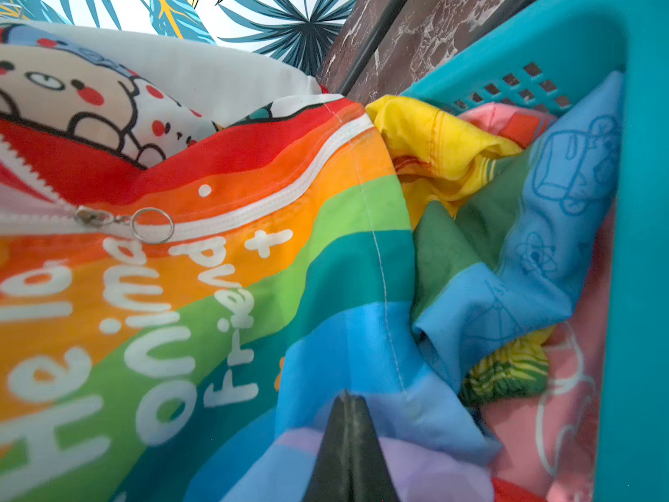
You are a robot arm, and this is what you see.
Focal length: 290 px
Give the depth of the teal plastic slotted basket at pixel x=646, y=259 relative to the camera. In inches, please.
3.2 in
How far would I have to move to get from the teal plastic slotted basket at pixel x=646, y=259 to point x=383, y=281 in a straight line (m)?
0.087 m
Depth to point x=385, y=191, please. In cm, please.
15.1 cm
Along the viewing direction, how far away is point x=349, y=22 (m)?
0.550 m
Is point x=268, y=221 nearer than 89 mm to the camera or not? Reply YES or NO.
NO
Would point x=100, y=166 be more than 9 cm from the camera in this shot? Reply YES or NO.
YES
